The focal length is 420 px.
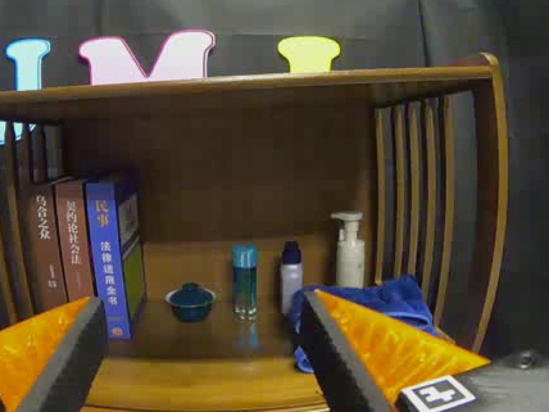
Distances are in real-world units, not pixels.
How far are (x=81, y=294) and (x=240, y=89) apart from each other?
39.0cm

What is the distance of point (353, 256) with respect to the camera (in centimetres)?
64.2

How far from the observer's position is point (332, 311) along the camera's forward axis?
13.8 cm

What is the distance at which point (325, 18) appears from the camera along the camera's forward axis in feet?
3.32

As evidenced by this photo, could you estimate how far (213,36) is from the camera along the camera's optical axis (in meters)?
0.95

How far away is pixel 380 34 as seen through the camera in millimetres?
1047

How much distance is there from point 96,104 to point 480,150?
1.289ft

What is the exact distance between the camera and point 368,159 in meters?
0.72

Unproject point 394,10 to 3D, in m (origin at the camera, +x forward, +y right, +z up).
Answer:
(1.050, 0.369, 0.611)

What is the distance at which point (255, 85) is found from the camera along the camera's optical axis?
1.122ft

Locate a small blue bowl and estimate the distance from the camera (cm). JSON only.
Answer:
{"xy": [191, 302], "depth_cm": 59.6}

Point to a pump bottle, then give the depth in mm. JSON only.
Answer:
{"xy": [349, 249], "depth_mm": 642}

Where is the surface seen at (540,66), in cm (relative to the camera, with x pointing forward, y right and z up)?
(82.4, 67.1, 33.5)

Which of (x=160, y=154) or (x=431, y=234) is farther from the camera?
(x=160, y=154)

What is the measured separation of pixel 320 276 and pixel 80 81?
2.480 feet

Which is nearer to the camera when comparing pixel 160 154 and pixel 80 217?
pixel 80 217

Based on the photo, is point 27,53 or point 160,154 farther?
point 27,53

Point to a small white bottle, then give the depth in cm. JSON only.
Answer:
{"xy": [290, 276], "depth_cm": 62.5}

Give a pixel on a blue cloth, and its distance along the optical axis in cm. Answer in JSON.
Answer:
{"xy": [384, 300], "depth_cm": 52.9}

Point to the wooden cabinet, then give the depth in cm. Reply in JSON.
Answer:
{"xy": [217, 365], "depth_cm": 49.8}

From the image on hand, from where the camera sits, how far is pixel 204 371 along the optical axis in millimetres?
480

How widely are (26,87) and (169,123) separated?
1.724 ft
